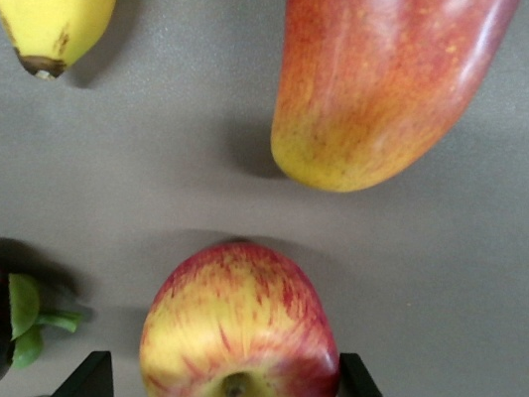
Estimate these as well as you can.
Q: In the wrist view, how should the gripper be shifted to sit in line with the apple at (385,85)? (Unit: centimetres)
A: 4.8 to the right, 10.6 up
